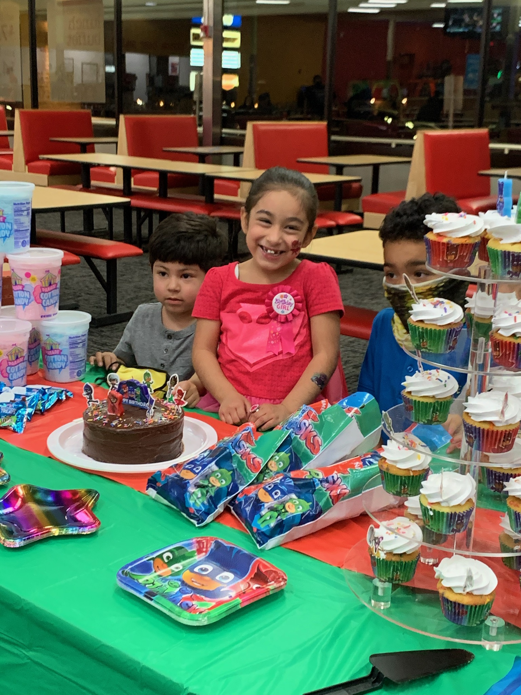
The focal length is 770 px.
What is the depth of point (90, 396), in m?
1.537
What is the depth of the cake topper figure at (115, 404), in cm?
149.7
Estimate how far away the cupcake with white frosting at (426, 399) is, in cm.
108.0
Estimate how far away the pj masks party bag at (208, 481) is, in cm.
130.0
